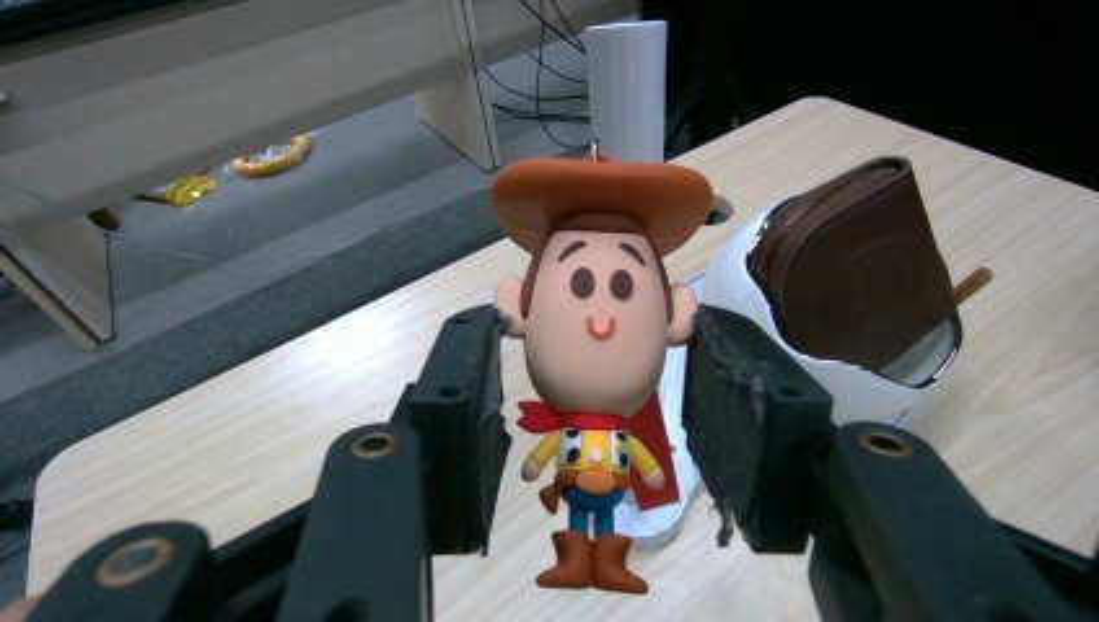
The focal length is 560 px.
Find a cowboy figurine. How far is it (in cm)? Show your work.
Location: (597, 213)
Edge pixels: (577, 586), (604, 159)
Size in the image = √((604 − 577)² + (586 − 159)²) = 428 px
Real size ≈ 6.0 cm
Depth = focal length × real size ÷ size in the image = 560 × 6.0 ÷ 428 = 7.9 cm
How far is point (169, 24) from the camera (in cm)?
116.2
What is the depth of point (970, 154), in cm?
51.7
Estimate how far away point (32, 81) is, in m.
1.09
